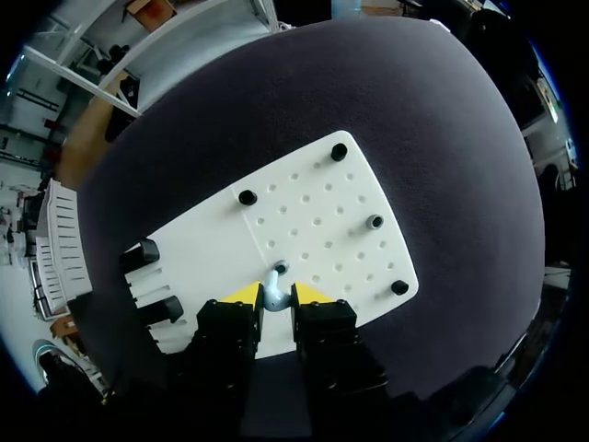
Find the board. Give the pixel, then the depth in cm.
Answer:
(322, 211), 15.0 cm

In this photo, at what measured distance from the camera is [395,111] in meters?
0.149

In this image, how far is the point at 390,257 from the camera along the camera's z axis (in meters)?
0.139

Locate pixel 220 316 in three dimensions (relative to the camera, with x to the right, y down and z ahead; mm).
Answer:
(-27, 44, 73)

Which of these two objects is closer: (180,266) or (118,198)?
(180,266)

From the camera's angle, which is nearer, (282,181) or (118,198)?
(282,181)

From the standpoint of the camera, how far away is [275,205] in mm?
155

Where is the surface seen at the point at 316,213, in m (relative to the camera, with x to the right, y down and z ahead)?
(0.025, -0.001, 0.150)

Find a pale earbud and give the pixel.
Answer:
[275,290]

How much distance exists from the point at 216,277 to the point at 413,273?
0.173 metres

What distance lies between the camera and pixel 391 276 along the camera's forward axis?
0.138 meters

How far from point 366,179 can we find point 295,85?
118 millimetres

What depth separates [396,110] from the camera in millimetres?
149

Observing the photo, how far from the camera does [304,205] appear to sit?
0.152m

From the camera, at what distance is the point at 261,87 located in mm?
171

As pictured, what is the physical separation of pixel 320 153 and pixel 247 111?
3.39 inches

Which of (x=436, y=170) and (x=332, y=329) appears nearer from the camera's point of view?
(x=332, y=329)

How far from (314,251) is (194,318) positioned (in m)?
0.136

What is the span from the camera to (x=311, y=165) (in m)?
0.153
